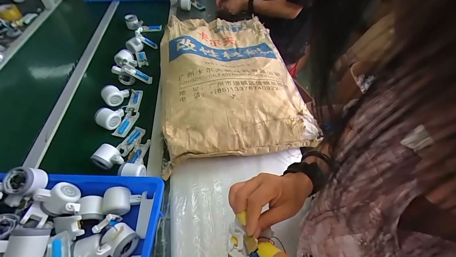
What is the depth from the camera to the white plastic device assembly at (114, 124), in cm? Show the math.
Edges: (94, 115), (136, 121)
Real span across the view ≈ 13.3 cm
Apparent span = √((136 - 94)² + (121 - 115)²) = 42 px
Focal length ≈ 220 px
Distance from the camera = focal length · real span / apparent span = 220 · 13.3 / 42 = 69.7 cm
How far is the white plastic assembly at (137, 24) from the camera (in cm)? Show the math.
Edges: (125, 21), (161, 26)
Real span across the view ≈ 18.6 cm
Apparent span = √((161 - 125)² + (26 - 21)²) = 36 px
Distance from the camera = focal length · real span / apparent span = 220 · 18.6 / 36 = 113.7 cm
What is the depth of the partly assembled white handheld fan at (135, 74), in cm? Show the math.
Edges: (111, 69), (152, 83)
Real span across the view ≈ 16.2 cm
Apparent span = √((152 - 111)² + (83 - 69)²) = 43 px
Distance from the camera = focal length · real span / apparent span = 220 · 16.2 / 43 = 82.9 cm
